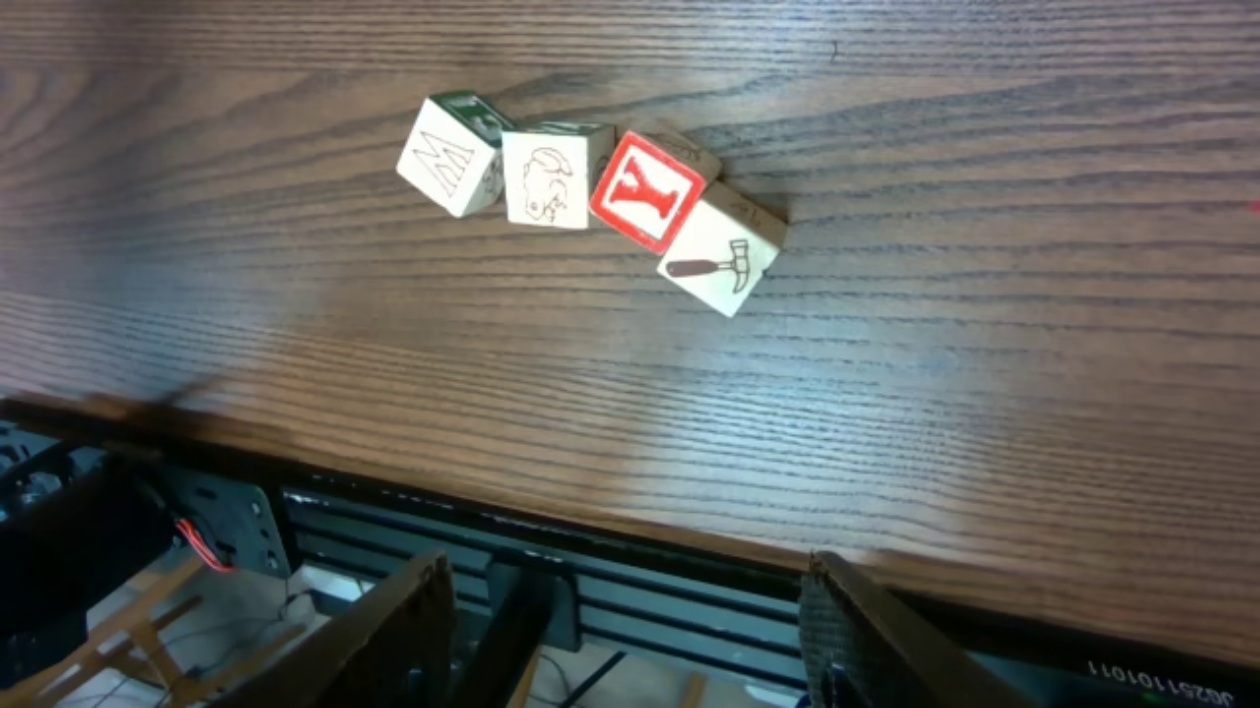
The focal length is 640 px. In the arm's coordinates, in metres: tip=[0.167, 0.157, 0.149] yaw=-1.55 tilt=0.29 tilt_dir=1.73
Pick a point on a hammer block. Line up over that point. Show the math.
Hammer block: at (723, 252)
Spot straight below the gripper: (740, 285)
Gap right in the image ≈ -0.006 m
Gap up in the image ≈ 0.010 m
Image right, in the arm's axes = (cos(yaw), sin(yaw)) = (cos(-1.55), sin(-1.55)) = (0.021, -1.000)
Image up, in the arm's axes = (-sin(yaw), cos(yaw)) = (1.000, 0.021)
Move = gap right × image right + gap up × image up = -0.006 × (0.021, -1.000) + 0.010 × (1.000, 0.021) = (0.010, 0.006) m
Goal = tip + move = (0.167, 0.157) + (0.010, 0.006) = (0.177, 0.163) m
Distance to move = √(0.010² + 0.006²) = 0.012 m
Lined up before the move (within 0.02 m)? 0.012 < 0.02, so yes
